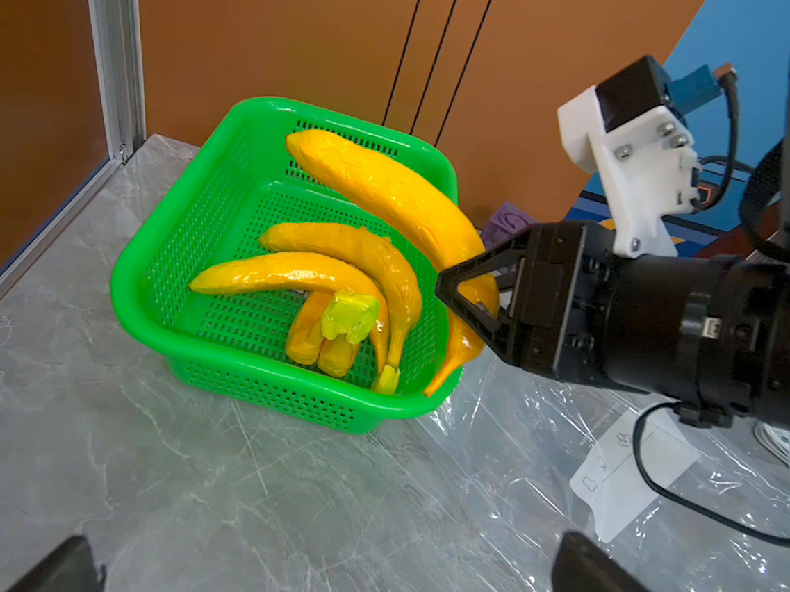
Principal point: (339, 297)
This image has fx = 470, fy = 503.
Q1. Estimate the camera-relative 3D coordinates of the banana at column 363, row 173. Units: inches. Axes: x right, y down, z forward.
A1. [0.9, -2.9, 11.8]

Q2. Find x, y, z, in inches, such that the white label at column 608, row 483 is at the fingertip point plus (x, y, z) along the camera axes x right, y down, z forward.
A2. [9.1, 3.8, 11.4]

